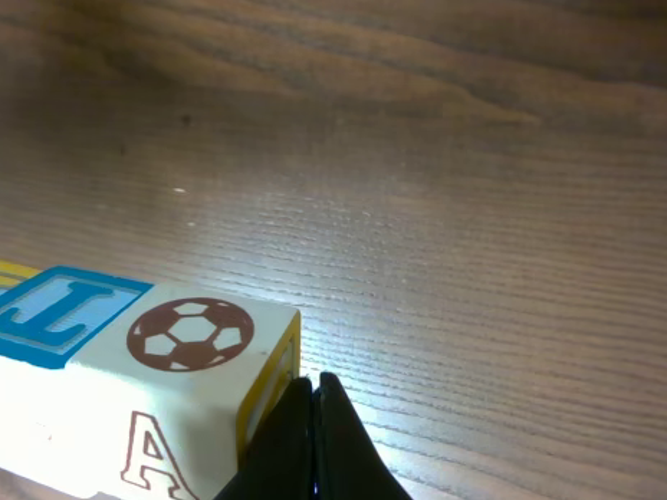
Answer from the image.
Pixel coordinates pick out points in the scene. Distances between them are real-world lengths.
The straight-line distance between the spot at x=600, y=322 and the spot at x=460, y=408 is 0.07 m.
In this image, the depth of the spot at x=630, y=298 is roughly 0.21 m.
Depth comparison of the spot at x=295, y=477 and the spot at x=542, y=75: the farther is the spot at x=542, y=75.
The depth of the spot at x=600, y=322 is 0.21 m.
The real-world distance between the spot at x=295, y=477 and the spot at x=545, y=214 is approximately 0.18 m.
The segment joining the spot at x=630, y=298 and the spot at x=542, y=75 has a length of 0.10 m.
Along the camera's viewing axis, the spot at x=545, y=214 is 0.21 m out.
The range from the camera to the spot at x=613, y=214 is 0.21 m.
